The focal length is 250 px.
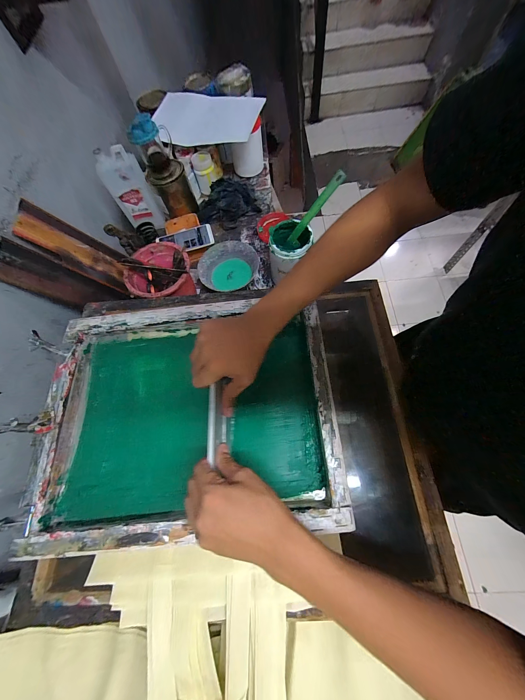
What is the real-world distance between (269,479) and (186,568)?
0.497 ft

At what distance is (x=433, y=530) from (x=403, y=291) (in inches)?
58.48

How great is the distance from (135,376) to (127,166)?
22.51 inches

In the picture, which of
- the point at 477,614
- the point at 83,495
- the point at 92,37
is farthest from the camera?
the point at 92,37

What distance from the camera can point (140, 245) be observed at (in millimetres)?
624

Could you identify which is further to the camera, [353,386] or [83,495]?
[353,386]

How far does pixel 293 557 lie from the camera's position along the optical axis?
223 millimetres

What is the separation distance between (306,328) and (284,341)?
0.139 ft

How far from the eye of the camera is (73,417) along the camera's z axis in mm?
415

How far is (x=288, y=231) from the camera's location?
1.904 ft

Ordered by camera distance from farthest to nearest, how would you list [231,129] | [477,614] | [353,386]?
[231,129] → [353,386] → [477,614]

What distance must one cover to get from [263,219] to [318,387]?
0.59m

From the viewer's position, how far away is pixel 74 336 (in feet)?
1.42

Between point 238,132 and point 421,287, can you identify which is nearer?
point 238,132

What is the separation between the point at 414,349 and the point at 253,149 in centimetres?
79.5

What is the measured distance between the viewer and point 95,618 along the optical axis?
0.33m

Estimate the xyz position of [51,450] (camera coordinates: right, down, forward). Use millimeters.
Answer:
(-314, 150, 366)

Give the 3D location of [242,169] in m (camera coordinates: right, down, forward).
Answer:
(-0.069, -0.620, 0.845)

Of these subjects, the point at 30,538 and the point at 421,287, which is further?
the point at 421,287

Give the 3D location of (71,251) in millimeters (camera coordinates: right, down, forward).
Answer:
(-427, -221, 548)

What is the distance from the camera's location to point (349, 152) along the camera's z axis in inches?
79.63

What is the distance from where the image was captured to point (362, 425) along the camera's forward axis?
18.71 inches

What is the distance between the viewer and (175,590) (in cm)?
31.8
